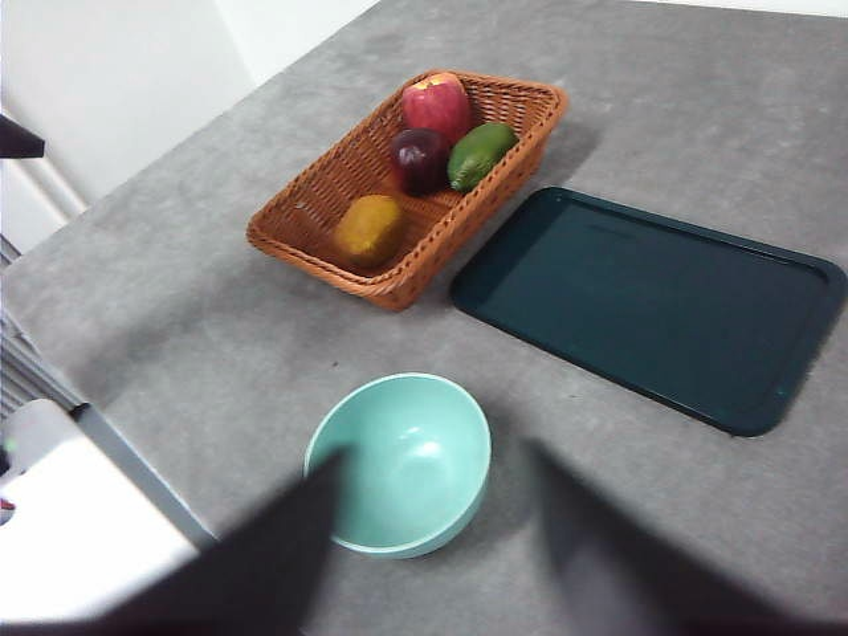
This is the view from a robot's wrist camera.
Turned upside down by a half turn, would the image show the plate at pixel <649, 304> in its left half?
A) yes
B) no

A)

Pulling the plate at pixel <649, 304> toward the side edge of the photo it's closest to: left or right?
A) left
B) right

B)

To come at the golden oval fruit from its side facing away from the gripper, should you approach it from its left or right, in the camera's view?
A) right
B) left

B)

